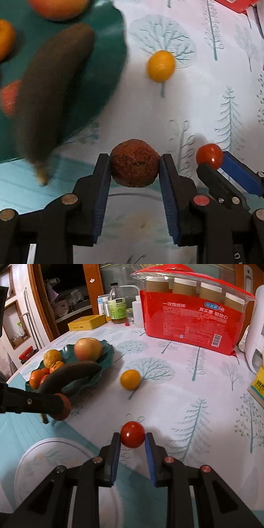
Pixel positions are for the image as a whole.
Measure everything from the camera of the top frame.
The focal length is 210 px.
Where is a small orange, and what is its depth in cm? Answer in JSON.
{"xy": [160, 65], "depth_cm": 21.3}
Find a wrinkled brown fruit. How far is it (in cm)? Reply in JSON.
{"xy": [134, 162], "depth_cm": 11.7}
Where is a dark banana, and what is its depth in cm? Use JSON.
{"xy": [51, 88], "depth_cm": 13.2}
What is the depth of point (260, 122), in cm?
29.5
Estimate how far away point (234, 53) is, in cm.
32.3
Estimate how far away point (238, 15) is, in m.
0.39
